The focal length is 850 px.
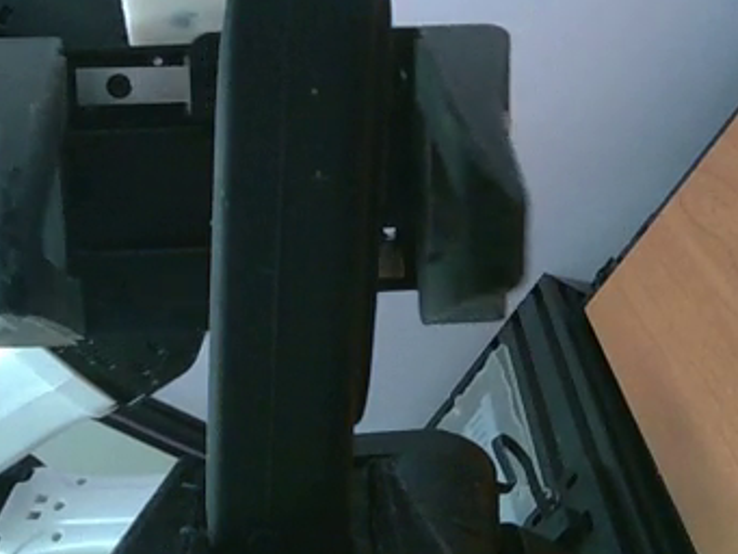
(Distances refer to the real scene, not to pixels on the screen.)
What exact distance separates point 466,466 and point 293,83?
37.2 cm

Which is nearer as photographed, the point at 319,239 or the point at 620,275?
the point at 319,239

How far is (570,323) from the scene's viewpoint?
635mm

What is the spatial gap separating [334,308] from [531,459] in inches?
21.58

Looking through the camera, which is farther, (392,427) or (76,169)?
(392,427)

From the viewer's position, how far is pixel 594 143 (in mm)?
652

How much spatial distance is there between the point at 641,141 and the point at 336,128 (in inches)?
24.81

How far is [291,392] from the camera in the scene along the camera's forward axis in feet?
0.21

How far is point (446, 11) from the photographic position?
1.984ft

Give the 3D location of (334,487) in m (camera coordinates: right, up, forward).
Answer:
(-0.003, -0.016, 0.066)

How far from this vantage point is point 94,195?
0.616ft

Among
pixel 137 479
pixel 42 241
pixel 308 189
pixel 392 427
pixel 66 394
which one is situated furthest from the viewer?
pixel 392 427

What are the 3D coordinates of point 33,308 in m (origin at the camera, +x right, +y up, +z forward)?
(-0.048, -0.005, 0.119)

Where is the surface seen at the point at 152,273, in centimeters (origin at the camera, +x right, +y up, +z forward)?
(-4.9, 0.1, 18.9)

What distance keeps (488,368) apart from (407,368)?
78mm

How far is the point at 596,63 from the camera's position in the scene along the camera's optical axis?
622 millimetres

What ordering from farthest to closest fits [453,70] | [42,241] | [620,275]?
1. [620,275]
2. [453,70]
3. [42,241]

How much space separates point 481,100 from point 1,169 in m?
0.08

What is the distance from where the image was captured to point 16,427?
1.209 feet

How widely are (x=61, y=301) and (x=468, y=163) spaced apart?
0.07m

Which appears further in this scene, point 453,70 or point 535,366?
point 535,366

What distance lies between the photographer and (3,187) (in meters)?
0.12

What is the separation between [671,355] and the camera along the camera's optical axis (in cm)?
50.9
